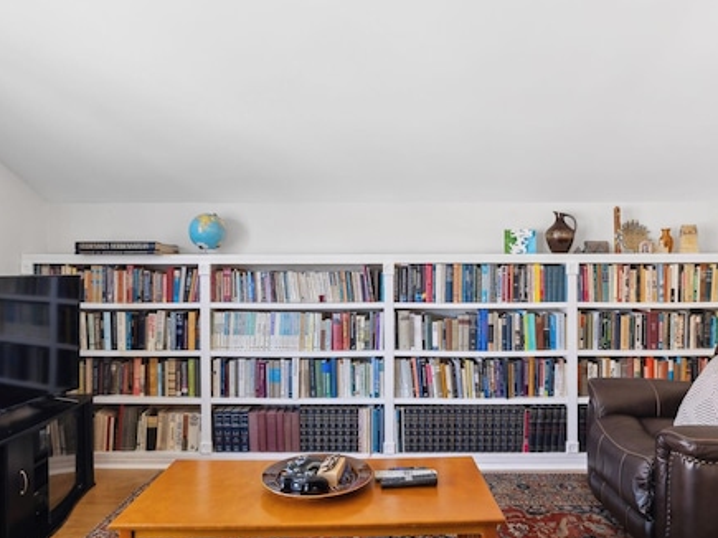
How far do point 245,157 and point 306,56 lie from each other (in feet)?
2.85

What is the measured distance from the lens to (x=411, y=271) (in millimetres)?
3138

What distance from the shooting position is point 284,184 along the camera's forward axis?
3.26 m

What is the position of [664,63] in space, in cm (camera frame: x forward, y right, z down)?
(226, 132, -89)

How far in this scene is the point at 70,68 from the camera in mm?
2412

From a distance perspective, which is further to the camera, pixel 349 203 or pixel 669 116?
pixel 349 203

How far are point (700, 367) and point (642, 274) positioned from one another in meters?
0.66

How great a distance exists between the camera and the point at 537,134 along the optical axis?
275 cm

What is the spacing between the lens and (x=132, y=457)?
326 centimetres

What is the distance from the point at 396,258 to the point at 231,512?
180 cm

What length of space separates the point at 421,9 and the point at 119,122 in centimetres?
164

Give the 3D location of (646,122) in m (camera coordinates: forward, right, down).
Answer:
(2.64, 1.45, -0.74)

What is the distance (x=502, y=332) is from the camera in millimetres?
3127

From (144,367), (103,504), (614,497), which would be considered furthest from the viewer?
(144,367)

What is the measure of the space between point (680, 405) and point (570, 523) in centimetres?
76

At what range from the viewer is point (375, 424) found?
3158 millimetres

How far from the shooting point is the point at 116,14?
2.11 metres

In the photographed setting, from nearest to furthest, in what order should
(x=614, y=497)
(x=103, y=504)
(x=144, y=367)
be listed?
(x=614, y=497), (x=103, y=504), (x=144, y=367)

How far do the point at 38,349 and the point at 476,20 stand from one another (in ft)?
7.89

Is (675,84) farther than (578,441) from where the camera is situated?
No

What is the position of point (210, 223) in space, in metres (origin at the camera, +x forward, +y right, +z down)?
(3.24, -0.89, -0.27)

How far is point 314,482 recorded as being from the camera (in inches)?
67.4

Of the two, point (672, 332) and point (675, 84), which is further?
point (672, 332)
